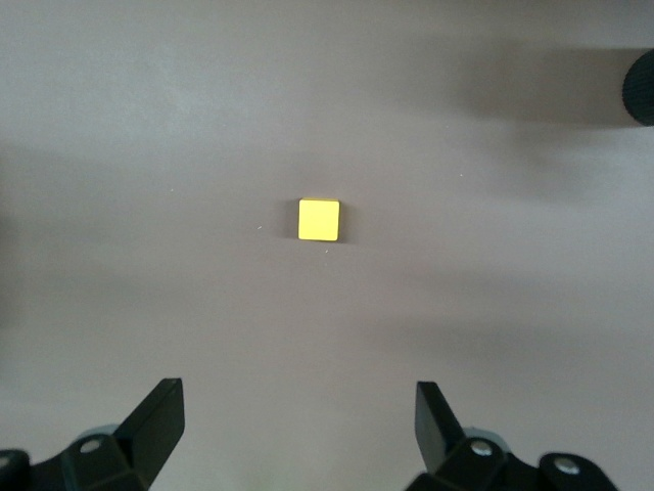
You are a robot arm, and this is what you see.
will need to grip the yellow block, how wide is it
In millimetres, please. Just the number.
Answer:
52
